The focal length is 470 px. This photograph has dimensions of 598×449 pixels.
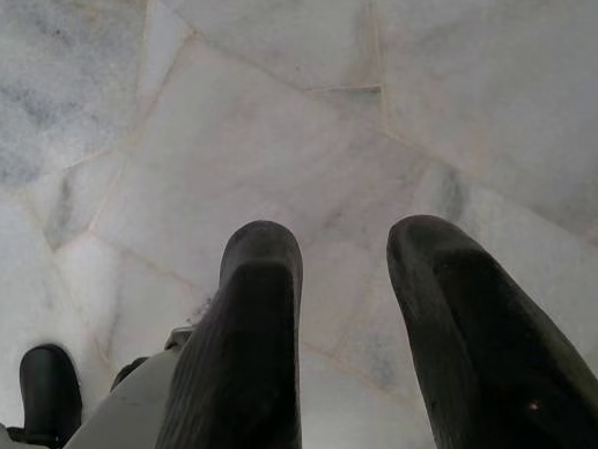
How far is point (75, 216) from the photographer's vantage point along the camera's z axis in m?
0.614

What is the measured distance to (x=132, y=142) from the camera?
0.623m

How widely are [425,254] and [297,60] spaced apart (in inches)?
23.84

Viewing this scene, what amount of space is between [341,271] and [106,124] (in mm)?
375

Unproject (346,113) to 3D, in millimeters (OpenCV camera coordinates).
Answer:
(65, -151, 641)

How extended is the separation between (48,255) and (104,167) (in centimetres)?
13.9

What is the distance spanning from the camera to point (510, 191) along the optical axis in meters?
0.650

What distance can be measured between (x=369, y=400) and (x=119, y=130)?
0.497m

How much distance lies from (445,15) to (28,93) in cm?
58.5

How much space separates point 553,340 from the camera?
0.062m

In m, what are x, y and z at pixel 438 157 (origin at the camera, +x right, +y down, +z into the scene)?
(0.192, -0.091, 0.646)

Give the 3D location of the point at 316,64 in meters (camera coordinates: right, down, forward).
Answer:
(0.024, -0.220, 0.642)

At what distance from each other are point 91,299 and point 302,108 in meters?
0.383

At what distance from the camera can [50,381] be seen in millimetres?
572

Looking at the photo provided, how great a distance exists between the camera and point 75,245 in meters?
0.613

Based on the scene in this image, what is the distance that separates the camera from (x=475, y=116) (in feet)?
2.136

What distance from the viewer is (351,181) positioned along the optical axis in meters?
0.638

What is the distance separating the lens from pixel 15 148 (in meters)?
0.614
